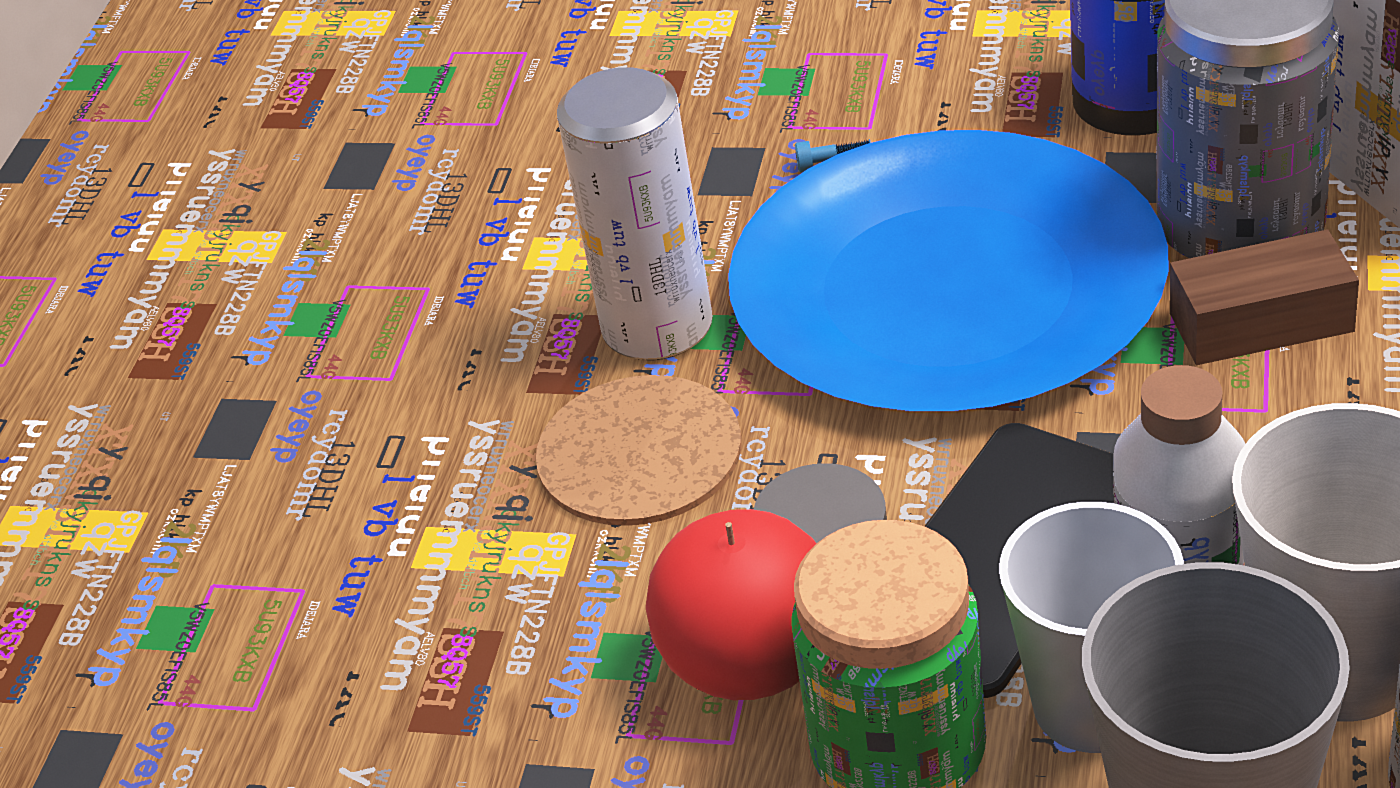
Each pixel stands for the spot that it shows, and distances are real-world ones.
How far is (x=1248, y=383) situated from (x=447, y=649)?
0.368m

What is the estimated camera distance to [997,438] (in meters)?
1.015

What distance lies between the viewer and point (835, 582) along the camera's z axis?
33.26 inches

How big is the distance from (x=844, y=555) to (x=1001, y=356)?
0.769 ft

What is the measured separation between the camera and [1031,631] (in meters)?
0.851

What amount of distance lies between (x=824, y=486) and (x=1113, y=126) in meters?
0.294

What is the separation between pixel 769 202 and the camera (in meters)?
1.142

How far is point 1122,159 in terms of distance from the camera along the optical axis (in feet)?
3.808

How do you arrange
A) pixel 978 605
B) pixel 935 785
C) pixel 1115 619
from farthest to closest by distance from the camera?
pixel 978 605 → pixel 935 785 → pixel 1115 619

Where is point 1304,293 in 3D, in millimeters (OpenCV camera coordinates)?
(265, -44, 1028)

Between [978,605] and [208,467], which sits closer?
[978,605]

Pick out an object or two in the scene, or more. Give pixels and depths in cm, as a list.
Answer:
- cup (1333, 515): 90.5 cm
- block (1263, 297): 102.8 cm

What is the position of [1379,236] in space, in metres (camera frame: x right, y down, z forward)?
(0.317, -0.073, 1.094)

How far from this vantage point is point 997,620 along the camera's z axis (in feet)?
3.081

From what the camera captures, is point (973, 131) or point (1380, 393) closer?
point (1380, 393)

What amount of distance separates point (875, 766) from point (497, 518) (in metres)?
0.241

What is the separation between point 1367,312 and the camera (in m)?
1.057

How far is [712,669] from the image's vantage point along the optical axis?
899 millimetres
